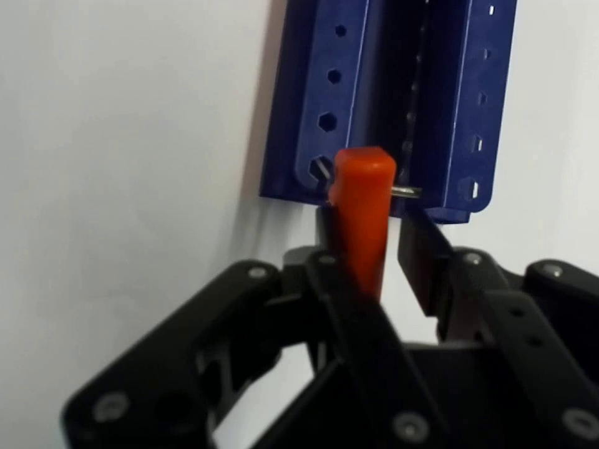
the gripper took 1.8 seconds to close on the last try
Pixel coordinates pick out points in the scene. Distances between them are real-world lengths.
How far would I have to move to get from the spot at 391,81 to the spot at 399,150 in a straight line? Around 4.0 centimetres, point to point.
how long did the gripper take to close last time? 1.8 seconds
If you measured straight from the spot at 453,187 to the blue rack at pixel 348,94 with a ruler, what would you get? Roughly 6.9 centimetres in a straight line.
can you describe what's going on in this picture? a black gripper reaches in from the bottom with an orange-red piece between its fingers, and a thin metal rod sticks out near the top of the piece. behind it is a blue rack with rows of holes, on a plain whitish surface.
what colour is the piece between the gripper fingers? it's a bright orange-red.
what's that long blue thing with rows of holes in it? it looks like a rack or holder for small tools.
